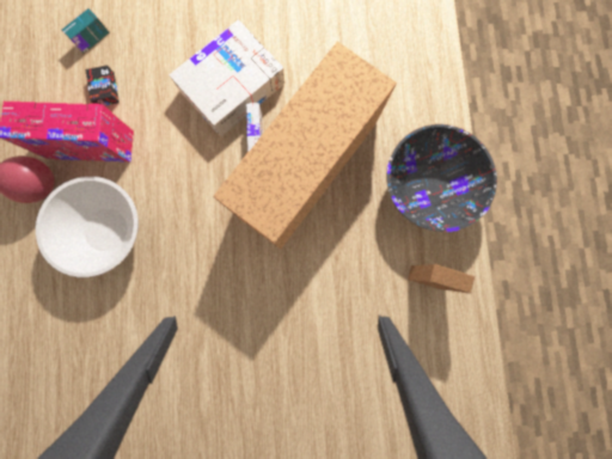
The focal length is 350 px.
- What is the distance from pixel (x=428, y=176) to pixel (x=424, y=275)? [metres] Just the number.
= 0.166
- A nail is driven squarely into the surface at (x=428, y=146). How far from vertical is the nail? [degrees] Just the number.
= 51
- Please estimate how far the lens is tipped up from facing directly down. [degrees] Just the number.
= 7
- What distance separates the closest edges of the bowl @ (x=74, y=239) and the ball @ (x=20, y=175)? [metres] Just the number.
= 0.024
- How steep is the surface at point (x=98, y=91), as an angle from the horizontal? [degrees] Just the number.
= 0
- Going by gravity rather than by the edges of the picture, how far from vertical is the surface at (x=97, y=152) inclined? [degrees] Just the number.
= 0
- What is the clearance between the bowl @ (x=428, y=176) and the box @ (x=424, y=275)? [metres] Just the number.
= 0.047
